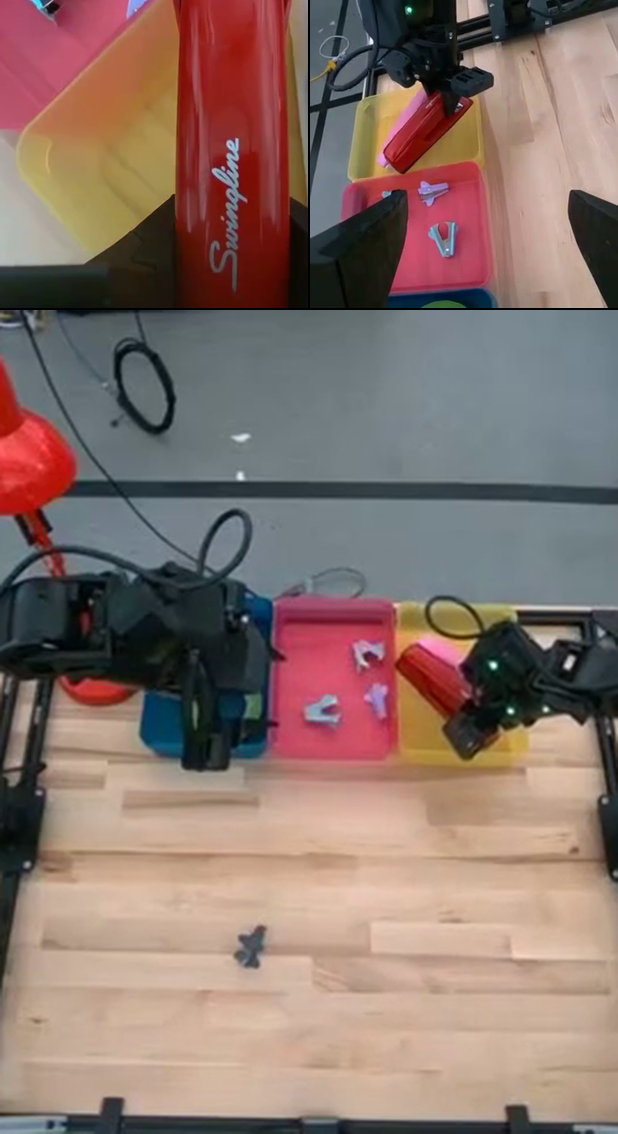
- Estimate the extra distance from the camera to the point at (12, 105) compared with the point at (245, 224). I need it in m. Roughly is fine.
- Estimated 0.17 m.
- Can you tell if the Swingline stapler at pixel (232, 172) is closer to the camera than the point at (131, 9)?
- Yes.
- i need the depth for the point at (131, 23)
I need it in m. Roughly is fine.
- It's 0.15 m away.
